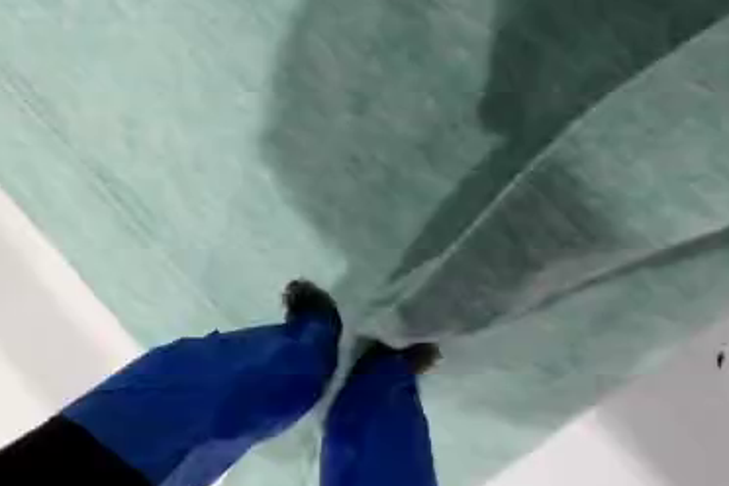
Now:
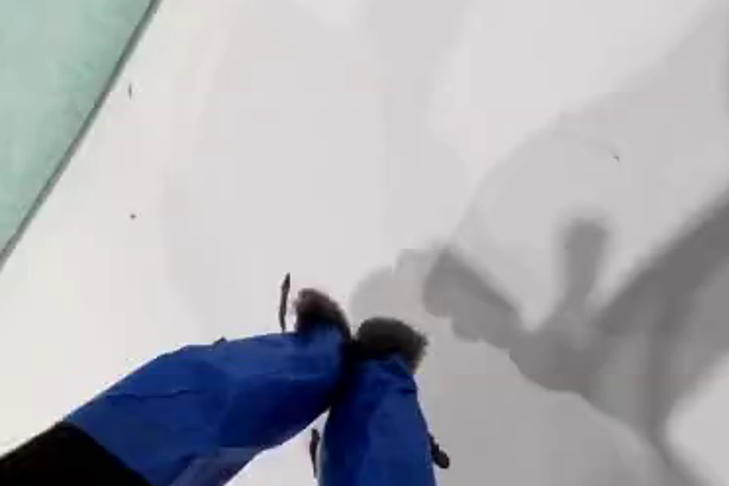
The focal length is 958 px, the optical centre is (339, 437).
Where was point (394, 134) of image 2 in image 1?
out of view
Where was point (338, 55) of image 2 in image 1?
out of view
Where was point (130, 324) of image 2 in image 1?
out of view
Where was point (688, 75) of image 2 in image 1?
out of view
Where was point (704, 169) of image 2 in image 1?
out of view
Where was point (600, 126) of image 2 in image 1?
out of view
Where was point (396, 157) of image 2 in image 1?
out of view
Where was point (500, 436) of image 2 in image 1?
out of view
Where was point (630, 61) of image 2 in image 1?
out of view
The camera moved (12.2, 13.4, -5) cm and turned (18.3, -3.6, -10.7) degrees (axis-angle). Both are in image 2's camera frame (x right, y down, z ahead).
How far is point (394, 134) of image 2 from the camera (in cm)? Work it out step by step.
Same point in image 1: out of view, so can't triangulate
Depth ≈ 16.3 cm
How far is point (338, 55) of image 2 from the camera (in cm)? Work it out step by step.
Same point in image 1: out of view, so can't triangulate
Depth ≈ 16.8 cm
